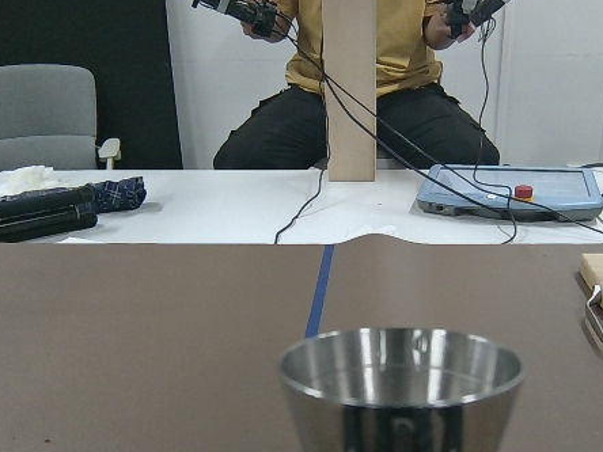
Q: What's the distance from my viewpoint to point (x=260, y=213)? Answer in feet. Format: JSON
A: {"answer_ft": 3.6}
Q: What's the distance from my viewpoint to point (x=376, y=283)? Answer in feet. Format: JSON
A: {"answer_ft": 1.9}
Q: What's the distance from my viewpoint to point (x=65, y=114)? Answer in feet. Format: JSON
A: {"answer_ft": 7.7}
Q: What's the distance from my viewpoint to point (x=57, y=185)? Answer in feet. Format: JSON
A: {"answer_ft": 4.1}
